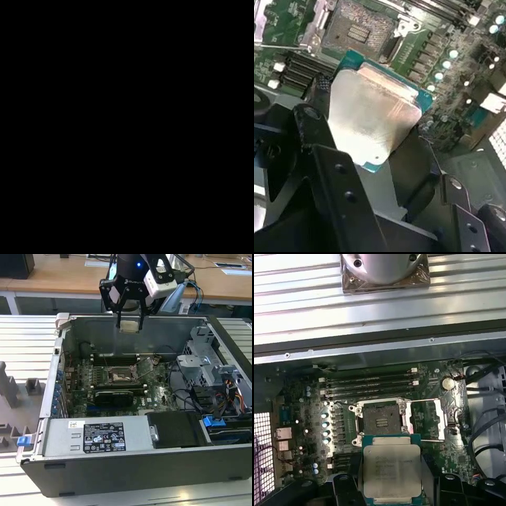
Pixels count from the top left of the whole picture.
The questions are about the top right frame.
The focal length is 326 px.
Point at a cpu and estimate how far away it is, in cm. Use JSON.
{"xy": [370, 116], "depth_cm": 14.6}
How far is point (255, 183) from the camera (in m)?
0.228
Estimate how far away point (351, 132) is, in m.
0.151
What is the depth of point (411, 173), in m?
0.135
